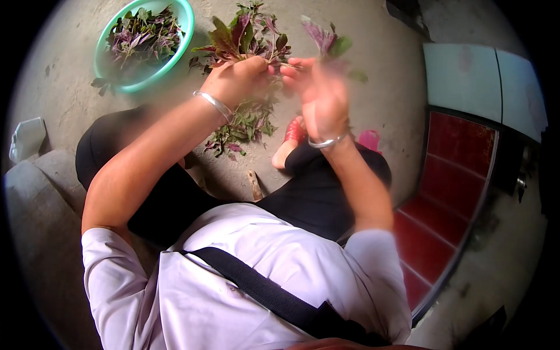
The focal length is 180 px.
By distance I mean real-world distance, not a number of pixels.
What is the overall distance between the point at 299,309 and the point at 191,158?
59.5cm

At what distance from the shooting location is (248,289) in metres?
0.15

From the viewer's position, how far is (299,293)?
0.520ft

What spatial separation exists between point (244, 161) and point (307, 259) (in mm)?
537

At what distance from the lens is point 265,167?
72.5cm

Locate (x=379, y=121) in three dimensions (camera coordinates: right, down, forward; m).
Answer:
(0.602, -0.311, 0.919)

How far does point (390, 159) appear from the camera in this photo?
1059 millimetres

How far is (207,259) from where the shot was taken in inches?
7.04

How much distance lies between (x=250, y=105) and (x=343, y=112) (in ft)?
1.49

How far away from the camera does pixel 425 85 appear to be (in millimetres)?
1029

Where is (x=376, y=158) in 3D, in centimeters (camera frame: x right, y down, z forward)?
(22.0, -3.4, 35.8)

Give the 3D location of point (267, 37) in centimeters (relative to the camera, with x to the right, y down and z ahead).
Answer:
(-4.4, -51.6, 53.9)

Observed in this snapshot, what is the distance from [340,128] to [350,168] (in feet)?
0.23

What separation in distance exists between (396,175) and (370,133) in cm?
53.1

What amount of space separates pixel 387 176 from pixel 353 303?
298 millimetres

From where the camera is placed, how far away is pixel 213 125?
0.633 ft

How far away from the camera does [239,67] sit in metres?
0.17

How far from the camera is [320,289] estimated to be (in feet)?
0.53
